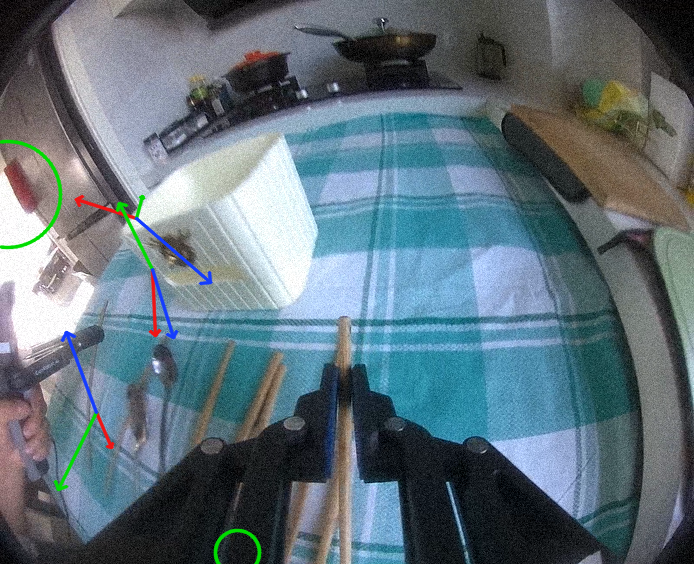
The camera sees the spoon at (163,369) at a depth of 21.8 centimetres.
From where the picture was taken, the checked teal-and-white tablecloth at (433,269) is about 23.2 centimetres away.
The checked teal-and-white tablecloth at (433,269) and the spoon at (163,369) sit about 28.1 centimetres from each other.
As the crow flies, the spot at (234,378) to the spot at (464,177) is 36.5 centimetres.
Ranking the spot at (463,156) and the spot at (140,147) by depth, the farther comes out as the spot at (140,147).
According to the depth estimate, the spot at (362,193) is 32.7 centimetres from the camera.
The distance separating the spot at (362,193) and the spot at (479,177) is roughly 16.6 centimetres.
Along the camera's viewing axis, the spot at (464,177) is 30.9 centimetres out.
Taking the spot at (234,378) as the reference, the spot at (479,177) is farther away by 8.9 centimetres.
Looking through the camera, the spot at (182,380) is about 22.4 centimetres away.
